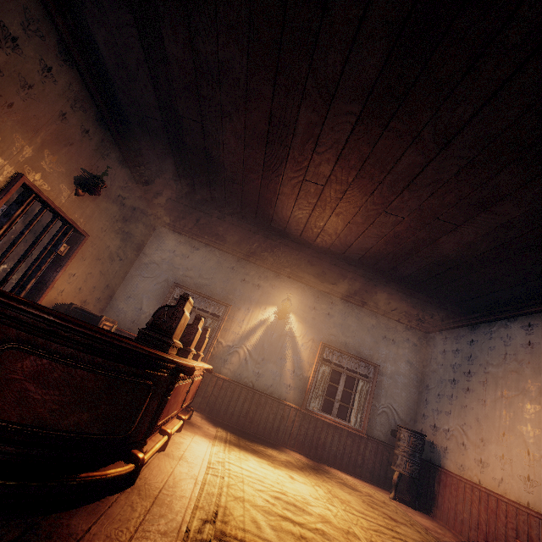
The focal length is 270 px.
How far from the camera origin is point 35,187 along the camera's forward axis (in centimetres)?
357

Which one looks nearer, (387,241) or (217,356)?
(387,241)

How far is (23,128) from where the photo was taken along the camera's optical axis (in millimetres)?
3209

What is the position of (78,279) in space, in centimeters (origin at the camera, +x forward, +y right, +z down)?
(515, -366, 17)

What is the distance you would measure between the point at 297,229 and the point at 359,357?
3680 mm

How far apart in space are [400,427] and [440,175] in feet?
17.2

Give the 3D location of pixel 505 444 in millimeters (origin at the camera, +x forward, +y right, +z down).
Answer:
(4344, 3753, 2776)

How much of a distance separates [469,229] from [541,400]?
9.39 feet

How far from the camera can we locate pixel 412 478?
5.29 meters

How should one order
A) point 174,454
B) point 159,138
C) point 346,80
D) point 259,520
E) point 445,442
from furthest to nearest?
point 445,442 → point 159,138 → point 174,454 → point 346,80 → point 259,520

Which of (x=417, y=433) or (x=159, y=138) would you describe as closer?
(x=159, y=138)

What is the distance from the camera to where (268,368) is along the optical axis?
6.49 meters

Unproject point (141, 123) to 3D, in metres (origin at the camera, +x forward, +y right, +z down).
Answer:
(4.31, -2.06, -2.35)

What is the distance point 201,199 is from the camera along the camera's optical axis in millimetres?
5730

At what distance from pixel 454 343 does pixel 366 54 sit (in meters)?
6.23

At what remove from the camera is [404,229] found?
430cm

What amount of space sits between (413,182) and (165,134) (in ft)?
12.4

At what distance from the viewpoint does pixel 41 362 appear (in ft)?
5.45

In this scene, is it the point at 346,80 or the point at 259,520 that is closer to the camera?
the point at 259,520

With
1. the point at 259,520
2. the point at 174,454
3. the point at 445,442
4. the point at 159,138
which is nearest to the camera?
the point at 259,520

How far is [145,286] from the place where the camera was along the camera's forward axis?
6.78 metres

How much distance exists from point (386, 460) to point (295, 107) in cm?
722

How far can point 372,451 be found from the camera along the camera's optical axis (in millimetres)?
6133
